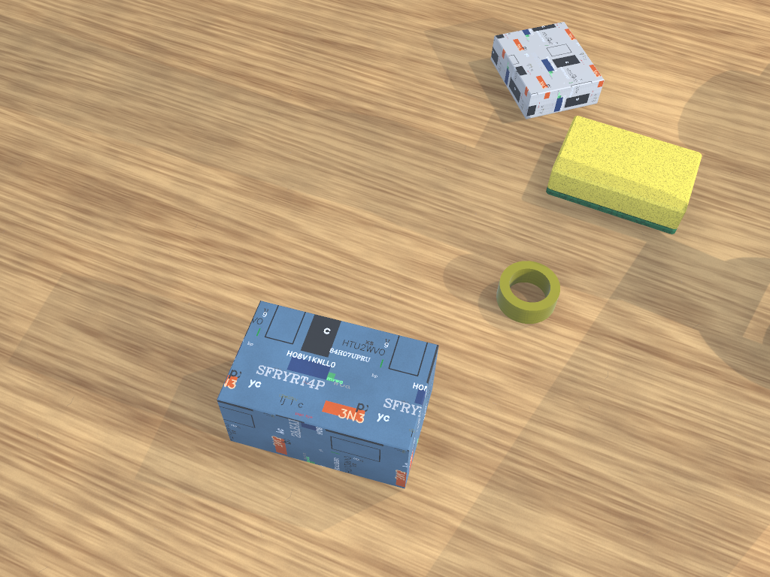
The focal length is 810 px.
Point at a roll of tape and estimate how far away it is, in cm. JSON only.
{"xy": [532, 276], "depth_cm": 64.9}
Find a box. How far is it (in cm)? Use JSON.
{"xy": [329, 393], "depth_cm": 52.4}
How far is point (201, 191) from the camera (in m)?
0.705
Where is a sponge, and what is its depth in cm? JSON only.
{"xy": [624, 174], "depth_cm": 68.3}
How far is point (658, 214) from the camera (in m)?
0.675
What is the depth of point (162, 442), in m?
0.573
